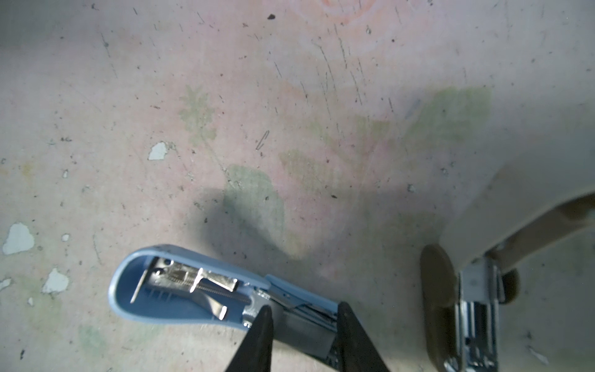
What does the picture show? Dark gripper fingers are at a blue stapler-like object on a worn, pale surface, with a beige one at the right.
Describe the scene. A blue stapler-like object with metal parts lies on a worn, pale pinkish surface with faded green leaf-like marks and chipped spots. Two dark gripper fingers reach in from the bottom edge, right by the blue object. A beige stapler-like object with a metal end stands at the right.
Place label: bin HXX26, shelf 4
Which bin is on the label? The bin is HXX26.
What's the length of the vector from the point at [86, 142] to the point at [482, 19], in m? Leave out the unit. 0.240
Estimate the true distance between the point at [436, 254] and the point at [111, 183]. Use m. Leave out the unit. 0.180
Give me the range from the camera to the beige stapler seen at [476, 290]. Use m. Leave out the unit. 0.092
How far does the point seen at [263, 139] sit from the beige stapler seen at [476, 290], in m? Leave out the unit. 0.124
